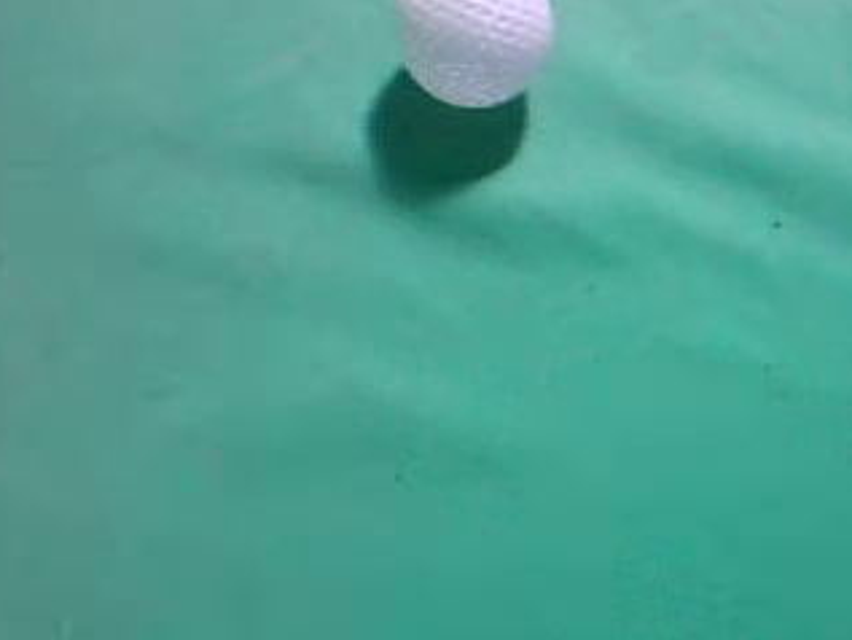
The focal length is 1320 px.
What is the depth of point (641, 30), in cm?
36.7
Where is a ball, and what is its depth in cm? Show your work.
Pixel: (477, 9)
Edges: (404, 24), (552, 24)
Size in pixels = 552 − 404 = 148 px
Physical size ≈ 3.7 cm
Depth = focal length × physical size ÷ size in pixels = 1320 × 3.7 ÷ 148 = 33.0 cm
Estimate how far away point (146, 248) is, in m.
0.332
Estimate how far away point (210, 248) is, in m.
0.334
